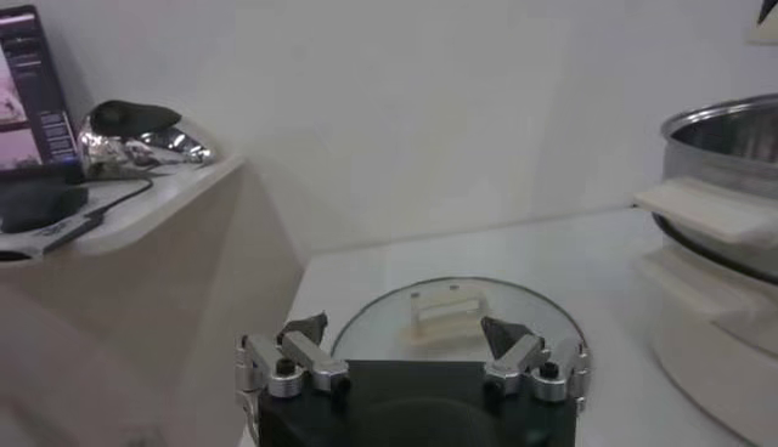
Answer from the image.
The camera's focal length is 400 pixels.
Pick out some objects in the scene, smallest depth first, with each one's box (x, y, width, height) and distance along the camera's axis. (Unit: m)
- shiny silver object: [661, 95, 117, 178], 0.381 m
- black computer mouse: [0, 181, 89, 52], 0.413 m
- glass pot lid: [332, 277, 254, 85], 0.418 m
- shiny silver object: [77, 117, 139, 63], 0.586 m
- tablet screen: [0, 7, 78, 165], 0.607 m

